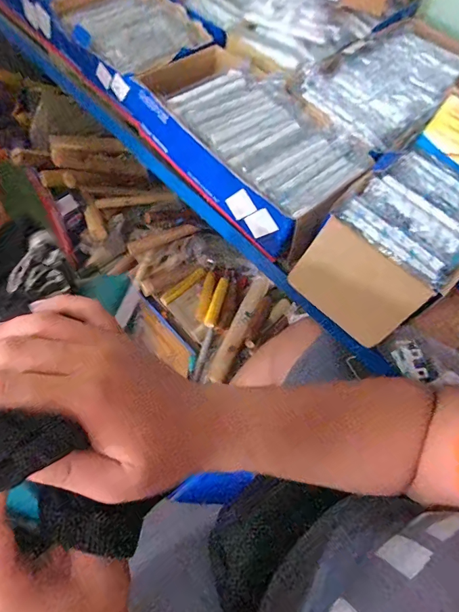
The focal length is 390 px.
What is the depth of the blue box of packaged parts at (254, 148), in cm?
51.2
